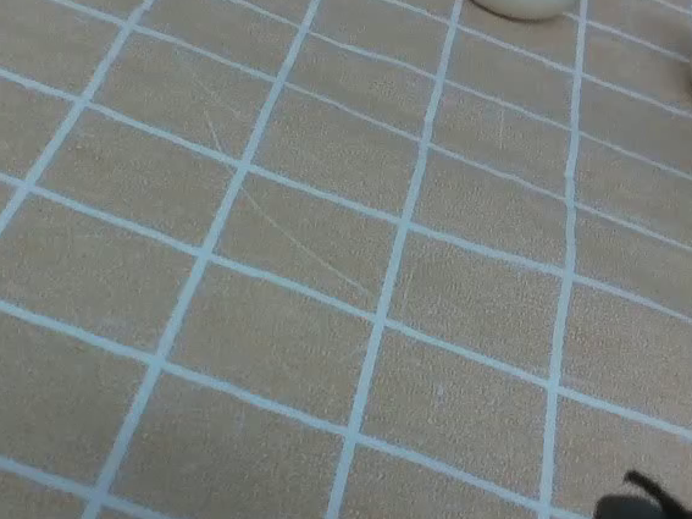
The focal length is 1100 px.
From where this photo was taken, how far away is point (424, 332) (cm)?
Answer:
Around 28.5 cm.
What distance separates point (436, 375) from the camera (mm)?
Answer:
Around 276 mm.
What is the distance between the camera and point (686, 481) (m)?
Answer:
Around 0.278 m.
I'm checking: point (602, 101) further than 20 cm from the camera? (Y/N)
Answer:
Y.
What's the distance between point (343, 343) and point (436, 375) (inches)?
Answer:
Around 1.0 in.
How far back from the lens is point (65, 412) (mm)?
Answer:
Around 232 mm.
